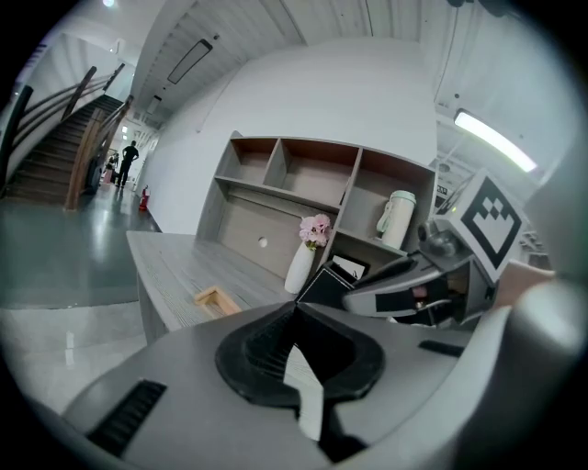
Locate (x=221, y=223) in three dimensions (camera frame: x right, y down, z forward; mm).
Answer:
(-403, -64, 739)

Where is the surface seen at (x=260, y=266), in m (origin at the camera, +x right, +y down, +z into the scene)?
(-0.151, 0.151, 0.634)

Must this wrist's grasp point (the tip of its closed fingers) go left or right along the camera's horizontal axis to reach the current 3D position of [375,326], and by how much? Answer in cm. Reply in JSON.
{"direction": "right", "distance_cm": 3.5}

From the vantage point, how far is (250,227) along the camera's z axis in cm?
66.6

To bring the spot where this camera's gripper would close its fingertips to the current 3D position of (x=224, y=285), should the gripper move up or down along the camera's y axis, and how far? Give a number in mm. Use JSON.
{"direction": "down", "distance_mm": 99}

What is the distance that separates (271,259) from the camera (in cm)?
61.9

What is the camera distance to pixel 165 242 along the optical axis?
0.447m

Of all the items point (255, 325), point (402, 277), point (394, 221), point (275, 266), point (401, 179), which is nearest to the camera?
point (255, 325)

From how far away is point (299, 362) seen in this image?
212mm

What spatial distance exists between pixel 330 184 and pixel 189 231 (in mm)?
1125

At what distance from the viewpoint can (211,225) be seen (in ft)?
2.251

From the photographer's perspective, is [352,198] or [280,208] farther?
[280,208]

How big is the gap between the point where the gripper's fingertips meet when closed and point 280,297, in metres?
0.361

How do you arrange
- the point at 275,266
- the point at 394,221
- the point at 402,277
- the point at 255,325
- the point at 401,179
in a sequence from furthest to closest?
the point at 275,266
the point at 401,179
the point at 394,221
the point at 402,277
the point at 255,325

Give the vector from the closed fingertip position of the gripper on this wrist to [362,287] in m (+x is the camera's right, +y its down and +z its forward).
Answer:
(0.067, 0.004, 0.024)

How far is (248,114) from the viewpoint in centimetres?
82.2

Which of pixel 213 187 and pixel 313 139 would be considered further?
pixel 213 187

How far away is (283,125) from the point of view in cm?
67.9

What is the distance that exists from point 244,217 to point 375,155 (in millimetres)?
618

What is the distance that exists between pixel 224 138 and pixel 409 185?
1.244 meters

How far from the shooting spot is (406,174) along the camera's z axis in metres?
0.377

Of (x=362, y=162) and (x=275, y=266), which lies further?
(x=275, y=266)

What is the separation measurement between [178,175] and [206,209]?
1.132m

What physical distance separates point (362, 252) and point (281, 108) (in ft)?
3.138

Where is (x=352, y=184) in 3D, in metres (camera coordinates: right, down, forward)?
(0.177, -0.151, 0.379)

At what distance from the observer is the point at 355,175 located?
38.3 centimetres

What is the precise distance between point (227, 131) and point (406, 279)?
4.396ft
